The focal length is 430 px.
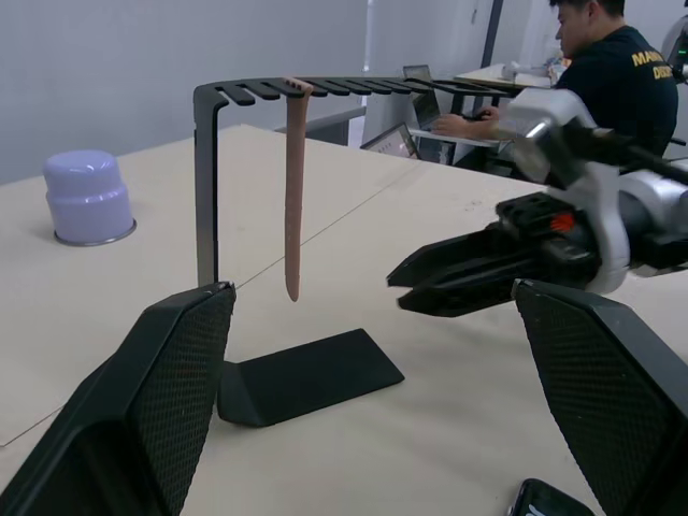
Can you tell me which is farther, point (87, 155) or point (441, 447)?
point (87, 155)

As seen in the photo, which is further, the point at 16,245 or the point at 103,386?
the point at 16,245

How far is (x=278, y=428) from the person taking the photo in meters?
0.235

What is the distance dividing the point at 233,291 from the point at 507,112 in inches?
6.47

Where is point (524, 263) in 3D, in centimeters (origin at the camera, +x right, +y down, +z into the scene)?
(9.8, 0.3, 22.9)

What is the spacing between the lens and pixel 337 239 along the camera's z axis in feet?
1.469

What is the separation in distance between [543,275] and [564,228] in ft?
0.089

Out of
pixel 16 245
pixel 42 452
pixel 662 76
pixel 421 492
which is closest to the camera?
pixel 42 452

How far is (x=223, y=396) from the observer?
0.807ft

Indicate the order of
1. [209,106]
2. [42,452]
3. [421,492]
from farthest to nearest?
[421,492] → [209,106] → [42,452]

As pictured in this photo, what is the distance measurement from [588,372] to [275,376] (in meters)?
0.216

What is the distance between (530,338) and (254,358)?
212mm

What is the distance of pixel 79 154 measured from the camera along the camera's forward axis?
418mm

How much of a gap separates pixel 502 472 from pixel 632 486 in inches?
6.89

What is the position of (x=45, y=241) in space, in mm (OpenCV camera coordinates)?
(-294, -16, 412)

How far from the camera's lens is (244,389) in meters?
0.252

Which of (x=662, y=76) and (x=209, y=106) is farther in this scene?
(x=662, y=76)

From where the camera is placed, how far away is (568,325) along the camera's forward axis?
7.9 centimetres

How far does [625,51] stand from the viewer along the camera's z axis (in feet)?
3.482

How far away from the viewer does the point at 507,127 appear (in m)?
0.200

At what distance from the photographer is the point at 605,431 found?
0.069m

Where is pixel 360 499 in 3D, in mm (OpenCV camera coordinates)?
(8, 116, 201)

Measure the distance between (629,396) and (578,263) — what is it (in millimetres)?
162
